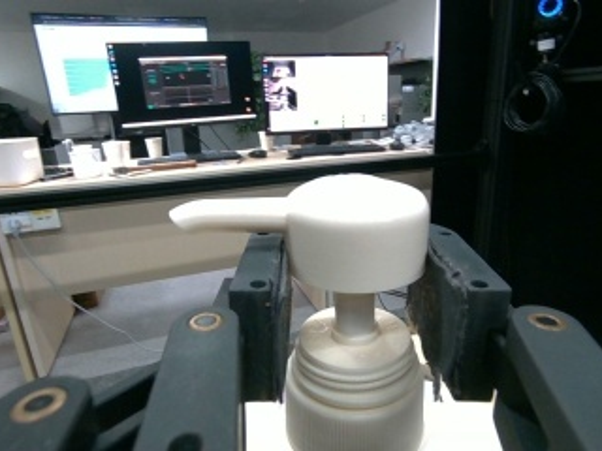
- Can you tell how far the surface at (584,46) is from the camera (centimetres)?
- Somewhere near 105.3 cm.
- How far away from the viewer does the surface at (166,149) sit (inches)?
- Maybe 74.8 in.
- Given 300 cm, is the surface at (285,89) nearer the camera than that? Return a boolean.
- True
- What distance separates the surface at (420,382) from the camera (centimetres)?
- Somewhere near 9.2 cm.
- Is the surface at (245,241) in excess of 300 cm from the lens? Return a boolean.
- False
